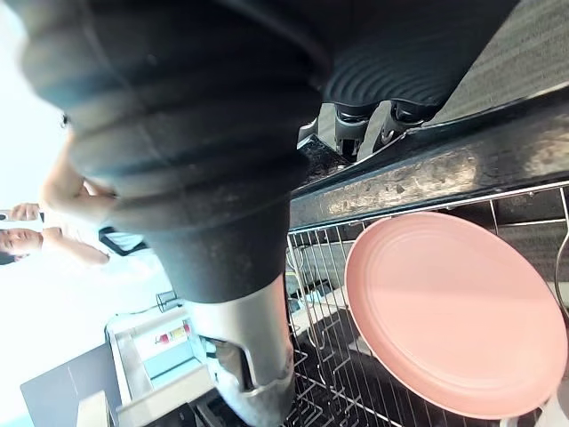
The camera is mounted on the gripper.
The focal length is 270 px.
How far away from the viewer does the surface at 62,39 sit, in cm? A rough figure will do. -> 8 centimetres.
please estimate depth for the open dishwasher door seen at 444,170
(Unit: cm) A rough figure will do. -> 21 centimetres.
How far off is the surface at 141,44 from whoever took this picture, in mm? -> 72 millimetres.
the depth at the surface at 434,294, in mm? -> 296 millimetres.
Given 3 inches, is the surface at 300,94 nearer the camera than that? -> No.
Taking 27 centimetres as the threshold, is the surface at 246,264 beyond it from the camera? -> No.
